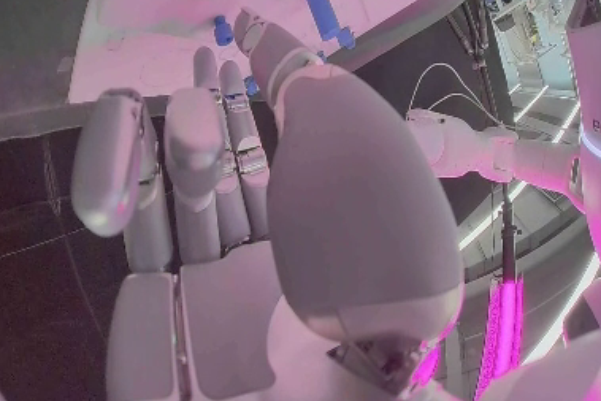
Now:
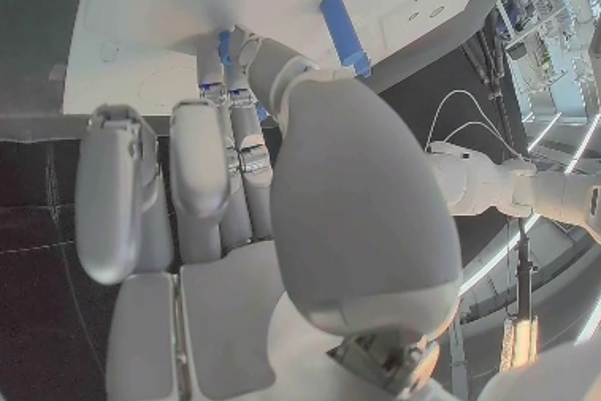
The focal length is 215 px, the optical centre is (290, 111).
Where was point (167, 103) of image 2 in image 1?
[165, 85]
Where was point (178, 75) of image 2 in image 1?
[176, 58]
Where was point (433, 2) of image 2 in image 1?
out of view
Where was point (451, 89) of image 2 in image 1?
[431, 62]
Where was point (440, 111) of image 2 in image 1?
[420, 82]
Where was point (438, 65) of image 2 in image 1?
[423, 36]
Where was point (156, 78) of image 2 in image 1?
[156, 62]
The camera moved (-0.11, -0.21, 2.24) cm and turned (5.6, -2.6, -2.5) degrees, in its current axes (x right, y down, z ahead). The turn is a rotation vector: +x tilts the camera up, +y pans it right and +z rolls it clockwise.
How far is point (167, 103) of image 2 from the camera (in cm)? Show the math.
Match in image 1: (165, 85)
Lens distortion: too large to triangulate
Estimated depth ≈ 20.6 cm
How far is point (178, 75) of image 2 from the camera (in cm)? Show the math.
Match in image 1: (176, 58)
Lens distortion: too large to triangulate
Estimated depth ≈ 17.3 cm
